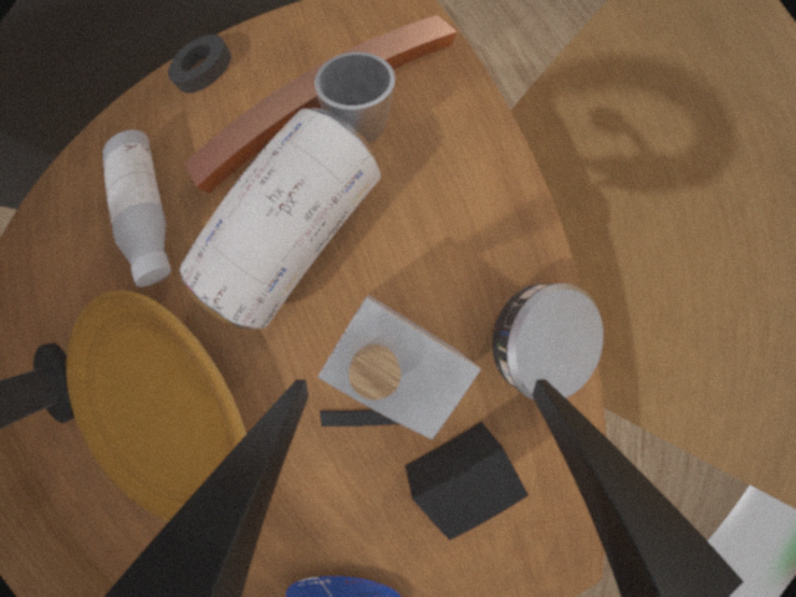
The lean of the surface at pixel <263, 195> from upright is 88°.
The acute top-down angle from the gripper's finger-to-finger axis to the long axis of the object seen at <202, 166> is 38°.
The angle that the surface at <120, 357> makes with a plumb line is 90°.
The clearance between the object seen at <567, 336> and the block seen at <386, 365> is 3 centimetres.
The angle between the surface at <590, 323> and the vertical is 90°.
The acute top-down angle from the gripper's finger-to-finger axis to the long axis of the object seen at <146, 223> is 64°.
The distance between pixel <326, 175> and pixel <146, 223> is 14 centimetres.
